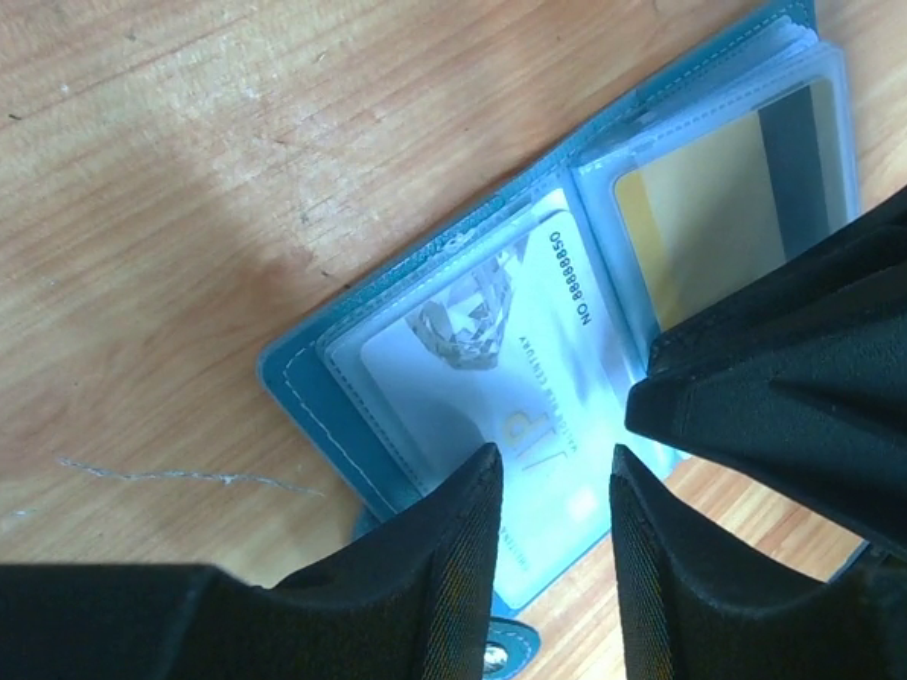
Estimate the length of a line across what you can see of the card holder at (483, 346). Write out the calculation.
Real size ≈ 14.3 cm
Edges: (363, 501), (849, 137)
Size in the image = sqrt((849 - 363)^2 + (501 - 137)^2) = 607 px
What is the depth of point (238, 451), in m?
0.124
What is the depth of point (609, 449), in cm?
17.5
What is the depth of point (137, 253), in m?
0.104
